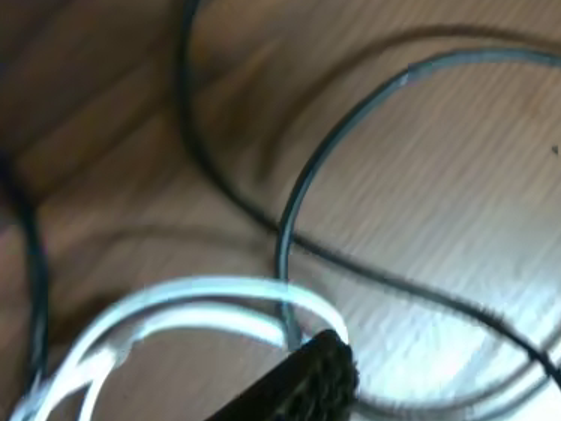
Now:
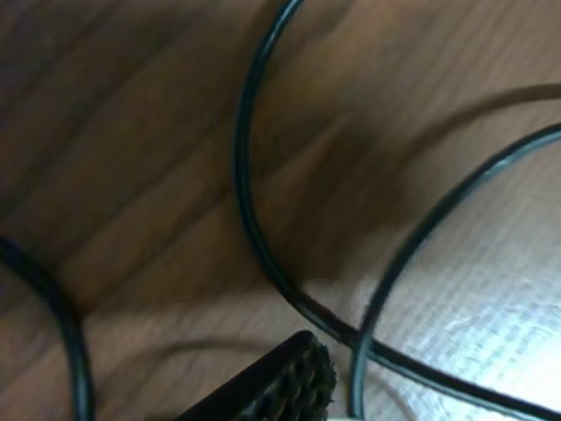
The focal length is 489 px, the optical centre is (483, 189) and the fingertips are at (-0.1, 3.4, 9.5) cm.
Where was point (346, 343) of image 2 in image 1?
[273, 235]
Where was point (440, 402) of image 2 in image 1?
[356, 287]
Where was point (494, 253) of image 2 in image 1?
[400, 164]
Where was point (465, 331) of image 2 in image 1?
[376, 229]
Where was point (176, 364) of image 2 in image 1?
[124, 247]
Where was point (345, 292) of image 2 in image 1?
[273, 192]
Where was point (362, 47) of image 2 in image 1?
out of view
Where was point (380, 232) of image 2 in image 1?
[302, 142]
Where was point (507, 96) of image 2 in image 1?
[413, 32]
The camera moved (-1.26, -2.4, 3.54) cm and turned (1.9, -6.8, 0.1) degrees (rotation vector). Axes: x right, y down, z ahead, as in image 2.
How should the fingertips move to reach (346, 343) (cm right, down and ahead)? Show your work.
In image 1: (273, 235)
Lens distortion: small
Corrected for the turn = (273, 235) rotated by (-1.9, 6.8, -0.1) degrees = (338, 249)
Shift in y = 249 - 343 = -94 px
Pixels from centre = 249 - 189 = 60 px
Depth = (focal length · move down - pixels from centre · move ahead) / shift = (489 · (-2.4) - 60 · 3.54) / (-94) = (-1173.6 - 212.4) / (-94) = -1386 / (-94) = 14.7 cm
Right of the camera = (x - centre x) · depth / focal length = (346 - 483) · 14.7 / 489 = -4.1 cm
Down from the camera = (y - centre y) · depth / focal length = (343 - 189) · 14.7 / 489 = 4.6 cm
Offset = (right, down, depth) - fingertips = (-4.1, 4.6, 14.7) - (-0.1, 3.4, 9.5) = (-4.0, 1.2, 5.2) cm
Is that point where the fingertips would close? no
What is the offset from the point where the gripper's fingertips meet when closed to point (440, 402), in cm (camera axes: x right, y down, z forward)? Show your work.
In image 1: (356, 287)
Lens distortion: small
Corrected for the turn = (356, 287) rotated by (-1.9, 6.8, -0.1) degrees = (416, 302)
Shift in y = 302 - 402 = -100 px
Pixels from centre = 302 - 189 = 113 px
Depth = (focal length · move down - pixels from centre · move ahead) / shift = (489 · (-2.4) - 113 · 3.54) / (-100) = (-1173.6 - 400.02) / (-100) = -1573.62 / (-100) = 15.7 cm
Right of the camera = (x - centre x) · depth / focal length = (440 - 483) · 15.7 / 489 = -1.4 cm
Down from the camera = (y - centre y) · depth / focal length = (402 - 189) · 15.7 / 489 = 6.8 cm
Offset = (right, down, depth) - fingertips = (-1.4, 6.8, 15.7) - (-0.1, 3.4, 9.5) = (-1.3, 3.4, 6.2) cm
Is that point where the fingertips would close? no
